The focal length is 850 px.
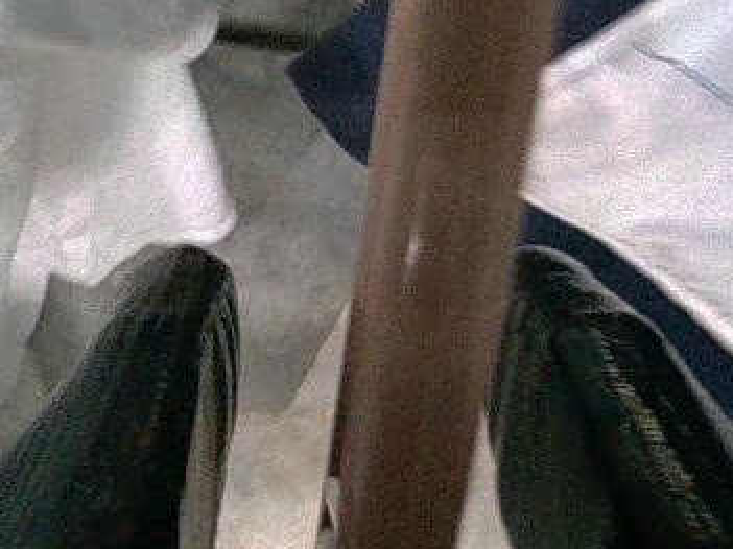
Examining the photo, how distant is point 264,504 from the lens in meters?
0.702

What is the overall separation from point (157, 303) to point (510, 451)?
39 millimetres

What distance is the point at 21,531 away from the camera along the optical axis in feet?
0.188

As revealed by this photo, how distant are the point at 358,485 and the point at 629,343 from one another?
0.027 m

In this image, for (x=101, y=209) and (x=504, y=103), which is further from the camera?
(x=101, y=209)

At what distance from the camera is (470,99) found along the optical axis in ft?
0.219

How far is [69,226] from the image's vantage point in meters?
0.617

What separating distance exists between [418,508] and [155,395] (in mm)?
24

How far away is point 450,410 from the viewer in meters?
0.071

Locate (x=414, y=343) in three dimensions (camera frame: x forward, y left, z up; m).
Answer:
(0.069, -0.004, -0.006)

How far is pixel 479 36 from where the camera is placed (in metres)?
0.066

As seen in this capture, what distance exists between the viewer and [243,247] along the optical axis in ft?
2.455

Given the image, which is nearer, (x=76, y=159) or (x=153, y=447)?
(x=153, y=447)

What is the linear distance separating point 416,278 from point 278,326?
67.5cm

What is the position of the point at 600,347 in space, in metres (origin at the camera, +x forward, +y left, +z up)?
(0.075, -0.020, -0.006)

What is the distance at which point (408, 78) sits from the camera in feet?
0.222

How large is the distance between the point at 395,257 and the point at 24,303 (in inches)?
25.71

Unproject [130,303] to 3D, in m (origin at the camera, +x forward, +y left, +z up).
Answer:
(0.083, 0.024, -0.003)

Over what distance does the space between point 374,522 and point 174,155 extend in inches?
20.74

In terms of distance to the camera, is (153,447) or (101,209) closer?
(153,447)

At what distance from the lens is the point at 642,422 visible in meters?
0.068
